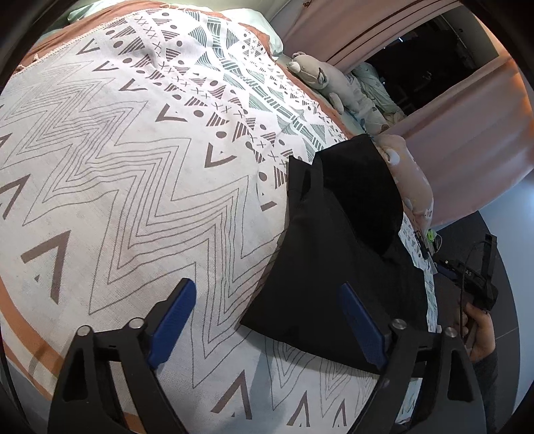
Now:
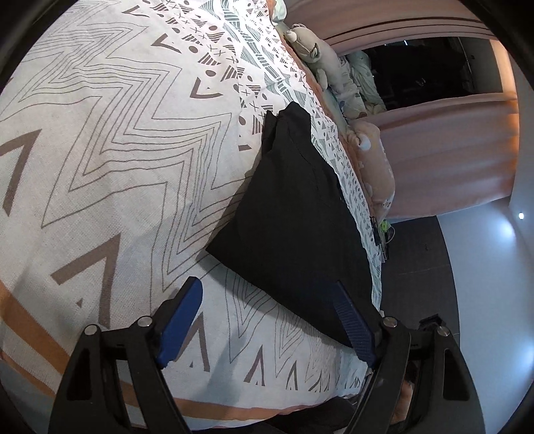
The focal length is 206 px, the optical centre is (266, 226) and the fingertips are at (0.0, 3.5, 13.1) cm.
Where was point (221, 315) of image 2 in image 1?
[262, 370]
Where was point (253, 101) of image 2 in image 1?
[270, 151]
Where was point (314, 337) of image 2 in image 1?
[363, 377]
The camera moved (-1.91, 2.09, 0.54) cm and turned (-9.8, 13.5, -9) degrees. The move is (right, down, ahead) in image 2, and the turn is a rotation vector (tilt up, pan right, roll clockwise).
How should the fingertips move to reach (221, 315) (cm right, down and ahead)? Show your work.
Match in image 1: (262, 370)
Lens distortion: large, but it has little effect on this depth
Without the rotation = (262, 370) rotated by (9.8, -13.5, 9) degrees = (196, 322)
Shift in x = 196 - 221 = -25 px
Pixels from centre = 196 - 266 = -70 px
Depth = (focal length * move right - pixels from centre * move ahead) / shift = (206 * (-1.91) - (-70) * 0.54) / (-25) = (-393.46 - (-37.8)) / (-25) = -355.66 / (-25) = 14.2 cm
Right of the camera ≈ -3.4 cm
Down from the camera ≈ 6.7 cm
Offset = (right, down, depth) - fingertips = (-3.4, 6.7, 14.2) - (0.0, 3.5, 13.1) = (-3.4, 3.2, 1.1) cm
Between the fingers? no
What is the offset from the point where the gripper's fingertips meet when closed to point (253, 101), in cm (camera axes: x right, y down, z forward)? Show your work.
Match in image 1: (270, 151)
Lens distortion: too large to triangulate
Depth ≈ 26.5 cm
Right of the camera ≈ -1.9 cm
Down from the camera ≈ -18.6 cm
Offset = (right, down, depth) - fingertips = (-1.9, -18.6, 26.5) - (0.0, 3.5, 13.1) = (-1.9, -22.1, 13.4) cm
Between the fingers? no
